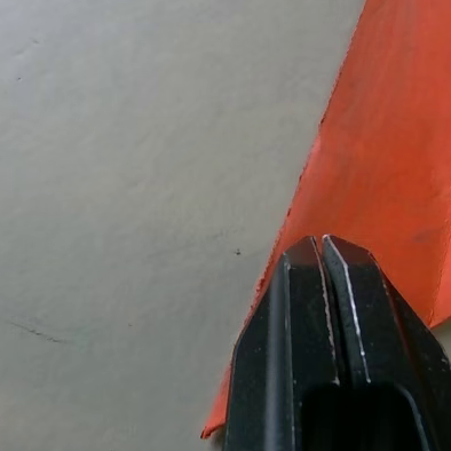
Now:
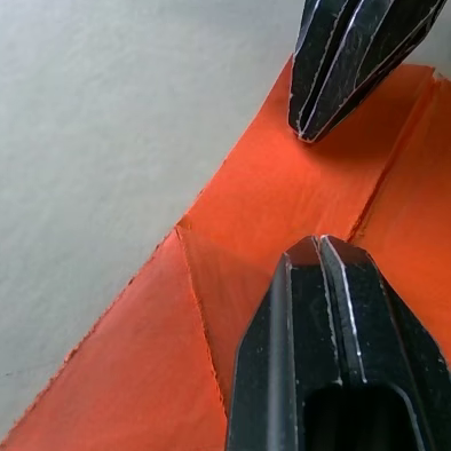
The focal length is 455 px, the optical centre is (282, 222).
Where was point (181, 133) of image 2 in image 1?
[285, 61]
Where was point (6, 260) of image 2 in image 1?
[137, 172]
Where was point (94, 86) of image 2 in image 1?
[202, 24]
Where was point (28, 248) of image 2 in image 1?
[155, 162]
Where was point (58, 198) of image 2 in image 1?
[178, 120]
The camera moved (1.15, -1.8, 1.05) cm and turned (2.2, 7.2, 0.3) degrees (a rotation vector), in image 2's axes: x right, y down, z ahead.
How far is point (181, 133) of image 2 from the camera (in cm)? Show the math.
In image 1: (285, 61)
Lens distortion: small
Without the rotation = (285, 61) rotated by (-2.2, -7.2, -0.3) degrees = (227, 79)
Parallax in y = 79 − 133 = -54 px
Pixels from centre = 79 − 222 = -143 px
Depth = (focal length × move down − pixels from centre × move ahead) / parallax = (455 × (-1.8) − (-143) × 1.05) / (-54) = (-819 − (-150.15)) / (-54) = -668.85 / (-54) = 12.4 cm
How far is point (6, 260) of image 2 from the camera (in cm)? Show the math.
In image 1: (137, 172)
Lens distortion: small
Without the rotation = (137, 172) rotated by (-2.2, -7.2, -0.3) degrees = (71, 189)
Parallax in y = 189 − 260 = -71 px
Pixels from centre = 189 − 222 = -33 px
Depth = (focal length × move down − pixels from centre × move ahead) / parallax = (455 × (-1.8) − (-33) × 1.05) / (-71) = (-819 − (-34.65)) / (-71) = -784.35 / (-71) = 11.0 cm
